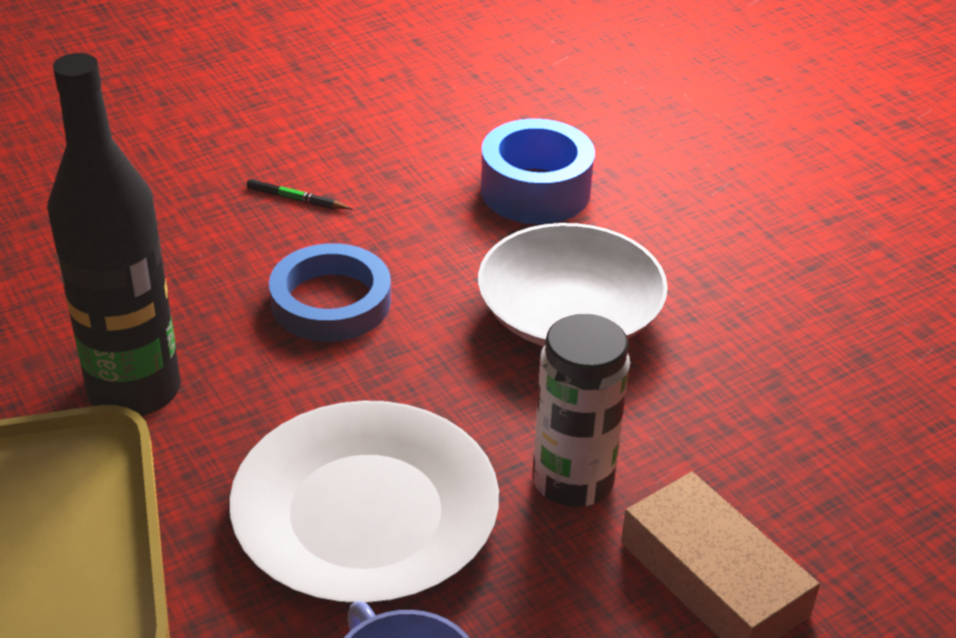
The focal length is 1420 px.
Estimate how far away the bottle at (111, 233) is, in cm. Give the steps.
Real size ≈ 7.4 cm
Edge pixels: (55, 245), (157, 224)
Size in pixels = √((157 - 55)² + (245 - 224)²) = 104 px
Distance from the camera = focal length × real size / size in pixels = 1420 × 7.4 / 104 = 101.0 cm
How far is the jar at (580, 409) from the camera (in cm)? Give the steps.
Real size ≈ 6.1 cm
Edge pixels: (537, 406), (622, 413)
Size in pixels = √((622 - 537)² + (413 - 406)²) = 85 px
Distance from the camera = focal length × real size / size in pixels = 1420 × 6.1 / 85 = 101.9 cm
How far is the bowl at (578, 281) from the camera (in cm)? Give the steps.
Real size ≈ 16.0 cm
Edge pixels: (480, 290), (664, 275)
Size in pixels = √((664 - 480)² + (290 - 275)²) = 185 px
Distance from the camera = focal length × real size / size in pixels = 1420 × 16.0 / 185 = 122.8 cm
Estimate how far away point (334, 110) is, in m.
1.49
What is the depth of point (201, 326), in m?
1.23
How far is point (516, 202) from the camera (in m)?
1.34
